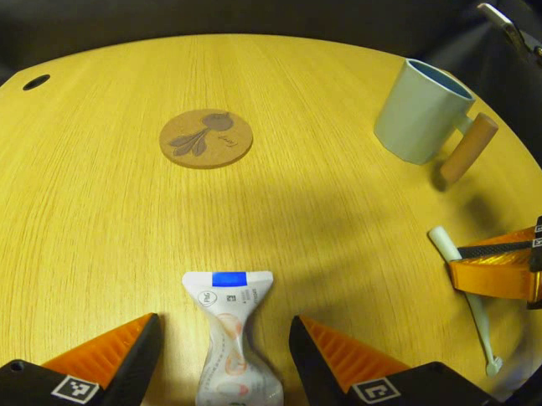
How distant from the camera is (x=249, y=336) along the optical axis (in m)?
0.134

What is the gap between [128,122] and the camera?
0.754ft

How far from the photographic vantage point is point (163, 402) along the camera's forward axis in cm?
9.9

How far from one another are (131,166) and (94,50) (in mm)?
407

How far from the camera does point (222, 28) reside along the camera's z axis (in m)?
0.416

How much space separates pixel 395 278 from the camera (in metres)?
0.171

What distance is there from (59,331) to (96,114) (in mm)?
250

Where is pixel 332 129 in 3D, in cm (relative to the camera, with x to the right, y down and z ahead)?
(6.6, -8.6, 26.3)

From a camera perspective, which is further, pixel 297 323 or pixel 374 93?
pixel 374 93

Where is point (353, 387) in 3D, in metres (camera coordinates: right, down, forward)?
(0.033, 0.070, 0.069)

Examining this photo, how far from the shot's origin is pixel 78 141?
20.5 cm

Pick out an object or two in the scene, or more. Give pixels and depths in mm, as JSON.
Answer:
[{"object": "coaster", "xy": [205, 137], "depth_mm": 221}, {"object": "toothpaste", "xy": [237, 371], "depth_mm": 104}]

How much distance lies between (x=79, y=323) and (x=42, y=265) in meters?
0.057

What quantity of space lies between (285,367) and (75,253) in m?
0.158

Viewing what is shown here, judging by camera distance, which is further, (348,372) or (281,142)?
(281,142)

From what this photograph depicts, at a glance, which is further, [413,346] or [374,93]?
[374,93]

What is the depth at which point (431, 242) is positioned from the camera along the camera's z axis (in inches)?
7.83

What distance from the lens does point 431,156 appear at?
0.799 feet
